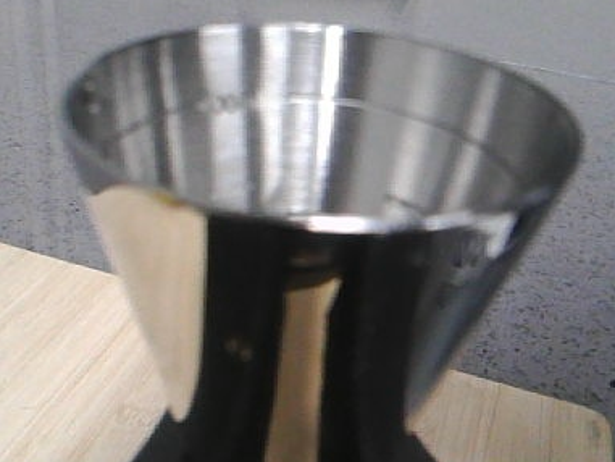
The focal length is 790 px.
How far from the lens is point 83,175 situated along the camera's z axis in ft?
0.249

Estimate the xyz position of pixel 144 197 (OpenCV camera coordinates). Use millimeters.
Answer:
(-13, -3, 62)

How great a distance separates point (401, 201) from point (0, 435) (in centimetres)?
19.0

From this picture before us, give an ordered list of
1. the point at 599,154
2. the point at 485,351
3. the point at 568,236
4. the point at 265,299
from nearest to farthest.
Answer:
the point at 265,299
the point at 485,351
the point at 568,236
the point at 599,154

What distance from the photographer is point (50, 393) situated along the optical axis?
10.68 inches

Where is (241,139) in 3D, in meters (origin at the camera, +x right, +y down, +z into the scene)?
(-0.009, -0.013, 0.112)

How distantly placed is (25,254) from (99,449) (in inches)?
4.67

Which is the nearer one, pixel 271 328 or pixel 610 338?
pixel 271 328

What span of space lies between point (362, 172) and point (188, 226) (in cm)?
5.8

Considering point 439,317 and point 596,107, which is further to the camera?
point 596,107

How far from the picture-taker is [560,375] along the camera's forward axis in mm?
339

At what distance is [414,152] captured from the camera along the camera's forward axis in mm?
112

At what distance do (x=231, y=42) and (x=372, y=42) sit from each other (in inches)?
0.76

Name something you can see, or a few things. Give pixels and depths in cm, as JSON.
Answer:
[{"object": "steel jigger", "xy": [323, 167], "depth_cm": 11.6}]

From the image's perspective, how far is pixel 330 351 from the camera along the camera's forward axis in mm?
65

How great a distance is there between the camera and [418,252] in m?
0.060

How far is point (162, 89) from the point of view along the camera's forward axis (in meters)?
0.103

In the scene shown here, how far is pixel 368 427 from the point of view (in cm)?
7.2
